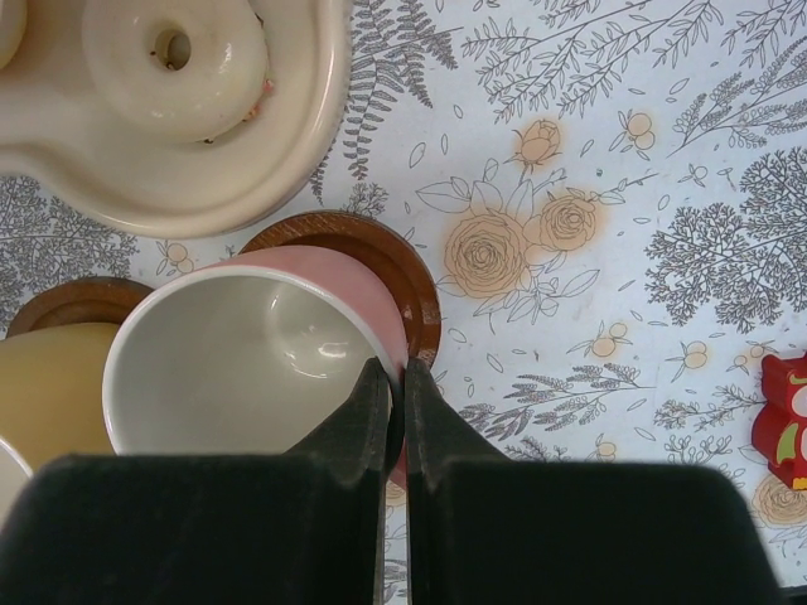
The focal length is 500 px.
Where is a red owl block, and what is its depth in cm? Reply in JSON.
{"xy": [777, 434], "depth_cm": 24.4}
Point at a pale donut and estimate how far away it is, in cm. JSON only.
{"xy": [194, 101], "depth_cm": 19.5}
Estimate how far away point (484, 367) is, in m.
0.257
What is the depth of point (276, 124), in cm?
21.9
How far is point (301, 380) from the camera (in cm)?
20.7
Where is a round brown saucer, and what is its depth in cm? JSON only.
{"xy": [348, 233], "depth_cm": 23.0}
